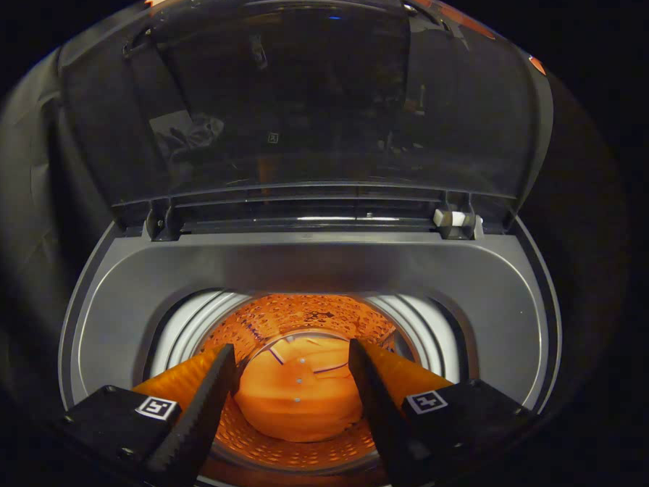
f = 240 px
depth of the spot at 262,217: 7 inches
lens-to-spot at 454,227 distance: 7 inches
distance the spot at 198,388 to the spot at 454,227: 8 inches
